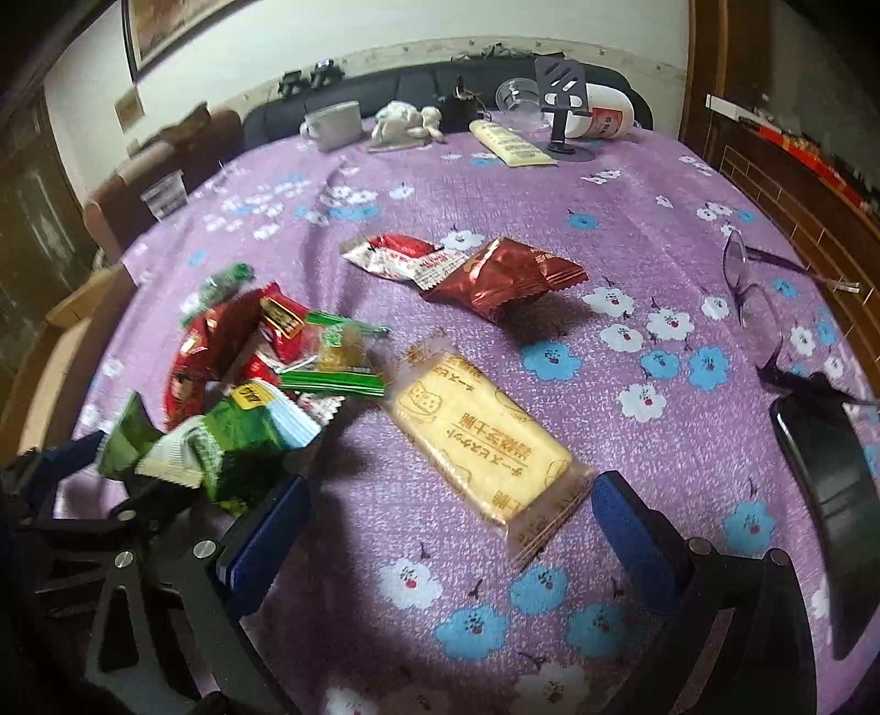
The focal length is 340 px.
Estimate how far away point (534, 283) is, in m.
0.135
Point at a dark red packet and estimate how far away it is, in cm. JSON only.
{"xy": [509, 274], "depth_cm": 13.7}
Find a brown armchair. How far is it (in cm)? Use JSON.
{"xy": [215, 142], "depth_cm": 102.4}
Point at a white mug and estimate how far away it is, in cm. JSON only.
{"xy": [334, 125], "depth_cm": 36.7}
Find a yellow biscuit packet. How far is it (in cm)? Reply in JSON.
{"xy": [496, 457], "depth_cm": 11.2}
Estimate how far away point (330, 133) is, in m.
0.375
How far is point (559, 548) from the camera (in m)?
0.101
